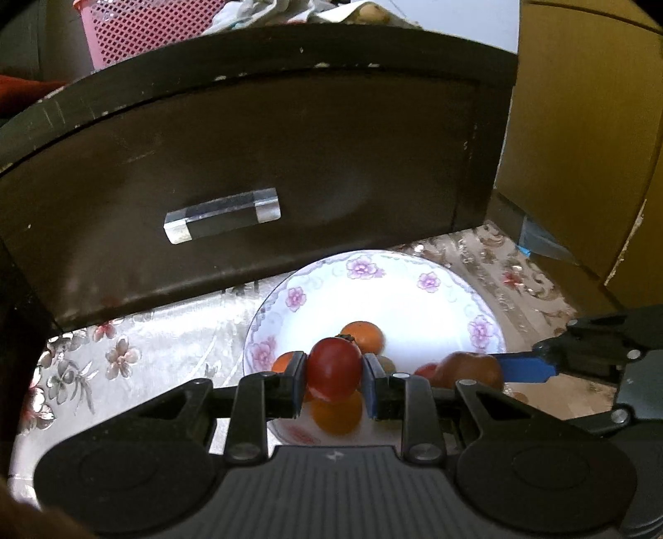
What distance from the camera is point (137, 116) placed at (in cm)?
15.4

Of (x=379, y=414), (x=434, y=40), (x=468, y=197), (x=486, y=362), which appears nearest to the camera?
(x=379, y=414)

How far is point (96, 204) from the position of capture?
0.182 metres

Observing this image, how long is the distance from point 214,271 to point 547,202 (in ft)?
2.542

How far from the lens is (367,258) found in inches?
10.24

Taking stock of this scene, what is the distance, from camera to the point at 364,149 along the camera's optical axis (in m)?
0.228

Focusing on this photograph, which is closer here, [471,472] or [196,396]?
[471,472]

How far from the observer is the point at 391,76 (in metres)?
0.188

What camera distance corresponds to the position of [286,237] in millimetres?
264

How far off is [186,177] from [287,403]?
180 mm

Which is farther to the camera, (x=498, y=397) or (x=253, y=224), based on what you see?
(x=253, y=224)

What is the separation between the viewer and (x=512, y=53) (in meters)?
0.181

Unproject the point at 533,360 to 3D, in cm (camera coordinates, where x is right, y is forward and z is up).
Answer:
(10.6, 13.4, -3.8)

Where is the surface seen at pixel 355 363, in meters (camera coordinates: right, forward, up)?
(0.011, 0.143, -0.036)

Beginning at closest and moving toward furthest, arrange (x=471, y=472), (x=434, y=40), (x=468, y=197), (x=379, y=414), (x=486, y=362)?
(x=471, y=472)
(x=379, y=414)
(x=486, y=362)
(x=434, y=40)
(x=468, y=197)

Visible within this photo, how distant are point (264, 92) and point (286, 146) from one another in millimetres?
46

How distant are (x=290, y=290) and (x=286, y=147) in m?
0.112

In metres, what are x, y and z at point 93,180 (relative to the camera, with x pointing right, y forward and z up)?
(-0.180, 0.169, 0.080)

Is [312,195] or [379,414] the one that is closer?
[379,414]

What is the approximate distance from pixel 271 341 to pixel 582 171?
2.407 ft

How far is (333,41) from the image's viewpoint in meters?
0.158

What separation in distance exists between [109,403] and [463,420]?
0.867 ft

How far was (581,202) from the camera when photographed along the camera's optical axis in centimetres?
51.8
